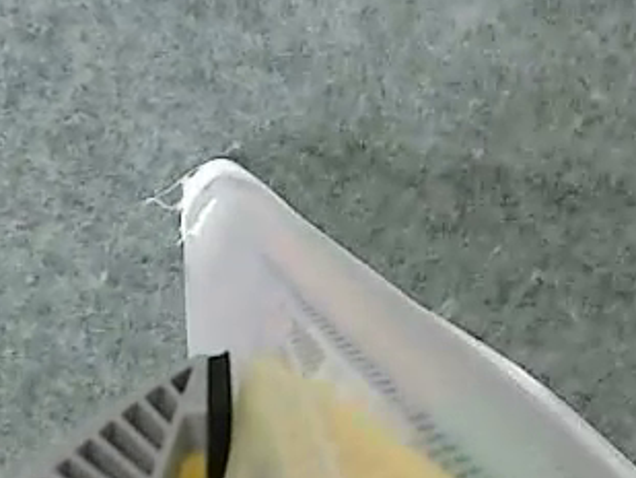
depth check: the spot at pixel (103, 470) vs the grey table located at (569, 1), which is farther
the grey table located at (569, 1)
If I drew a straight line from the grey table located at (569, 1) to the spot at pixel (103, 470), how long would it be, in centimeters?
18.0 centimeters
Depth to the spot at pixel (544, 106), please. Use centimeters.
23.9 centimeters
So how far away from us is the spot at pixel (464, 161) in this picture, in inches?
9.4 inches
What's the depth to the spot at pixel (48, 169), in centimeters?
22.2 centimeters
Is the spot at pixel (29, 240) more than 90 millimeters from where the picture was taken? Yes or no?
yes
